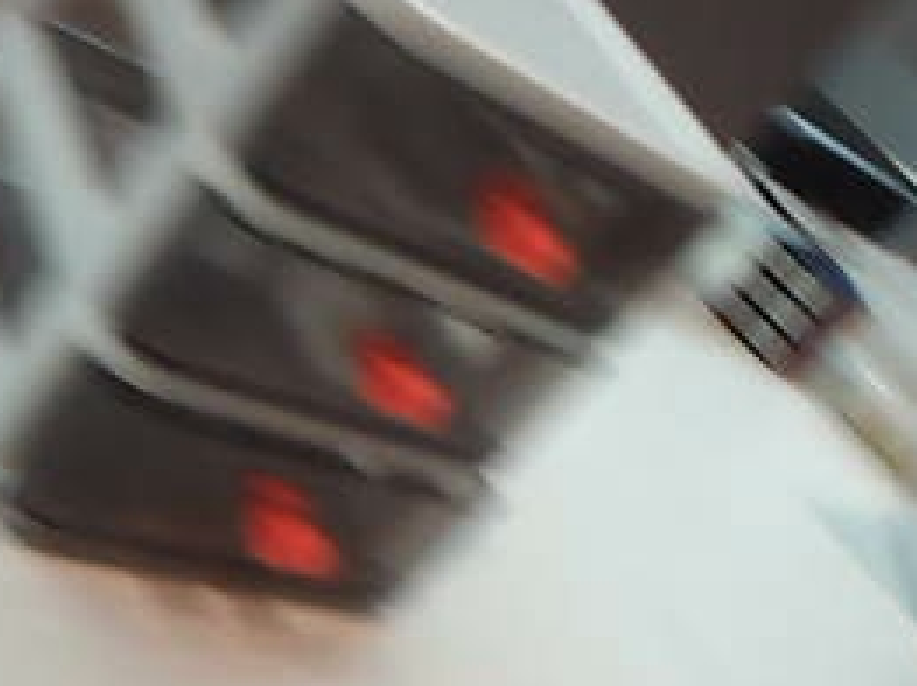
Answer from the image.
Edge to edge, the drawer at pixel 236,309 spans 0.038 m.
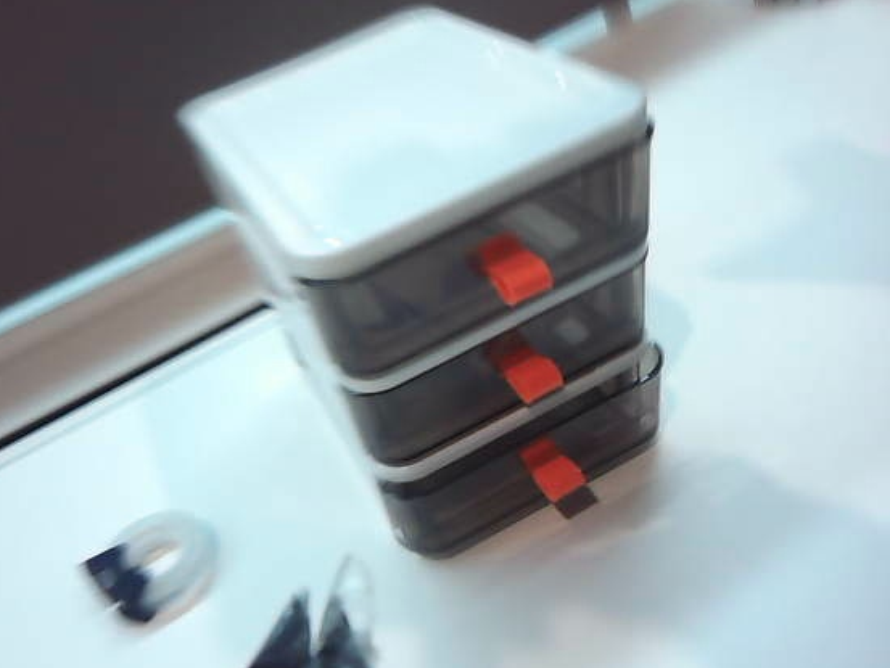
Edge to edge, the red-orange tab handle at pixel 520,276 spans 0.017 m.
